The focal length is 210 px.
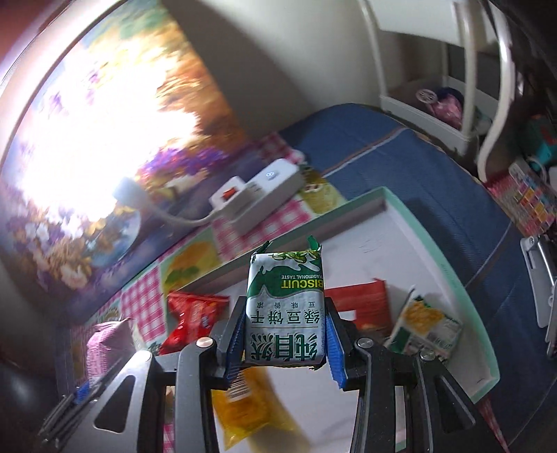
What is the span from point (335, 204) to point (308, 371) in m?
0.191

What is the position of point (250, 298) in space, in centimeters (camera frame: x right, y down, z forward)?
(-1.6, 2.7, 10.6)

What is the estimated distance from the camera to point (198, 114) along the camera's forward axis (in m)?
0.229

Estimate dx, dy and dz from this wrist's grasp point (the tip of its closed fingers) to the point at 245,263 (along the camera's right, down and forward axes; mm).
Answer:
(-42, -16, 104)

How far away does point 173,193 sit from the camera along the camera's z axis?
0.919 ft

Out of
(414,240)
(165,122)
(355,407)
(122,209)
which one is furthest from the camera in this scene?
(122,209)

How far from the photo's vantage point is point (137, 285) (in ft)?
1.053

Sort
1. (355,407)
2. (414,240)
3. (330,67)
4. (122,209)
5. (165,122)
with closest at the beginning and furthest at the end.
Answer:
(355,407), (414,240), (165,122), (122,209), (330,67)

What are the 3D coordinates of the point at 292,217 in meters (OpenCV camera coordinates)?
(0.013, -0.035, 0.270)

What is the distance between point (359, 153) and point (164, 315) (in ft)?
1.229

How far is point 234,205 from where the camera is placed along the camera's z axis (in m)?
0.253

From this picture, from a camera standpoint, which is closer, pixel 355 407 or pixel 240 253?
pixel 355 407

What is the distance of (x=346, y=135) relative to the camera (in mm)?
314

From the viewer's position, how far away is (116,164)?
223mm

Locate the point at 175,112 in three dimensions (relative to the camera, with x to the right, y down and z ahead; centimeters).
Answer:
(-14.0, -17.4, 21.7)

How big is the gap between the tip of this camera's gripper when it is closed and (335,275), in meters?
0.097

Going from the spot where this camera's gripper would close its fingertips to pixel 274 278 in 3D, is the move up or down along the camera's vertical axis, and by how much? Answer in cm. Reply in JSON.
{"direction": "up", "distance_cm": 1.9}

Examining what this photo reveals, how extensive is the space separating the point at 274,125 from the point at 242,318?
0.388 meters

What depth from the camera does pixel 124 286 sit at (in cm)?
33.8

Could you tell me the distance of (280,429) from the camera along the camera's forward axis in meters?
0.149

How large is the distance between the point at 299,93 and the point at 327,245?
0.315 metres

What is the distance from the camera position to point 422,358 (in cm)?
6.2

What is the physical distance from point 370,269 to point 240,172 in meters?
0.220

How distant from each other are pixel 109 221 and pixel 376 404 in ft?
1.269

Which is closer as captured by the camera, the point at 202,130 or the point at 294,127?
the point at 202,130

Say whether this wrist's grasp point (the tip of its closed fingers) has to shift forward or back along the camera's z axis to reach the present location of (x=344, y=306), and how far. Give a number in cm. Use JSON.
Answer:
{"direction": "forward", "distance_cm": 3.8}

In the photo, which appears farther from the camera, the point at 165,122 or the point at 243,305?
the point at 165,122
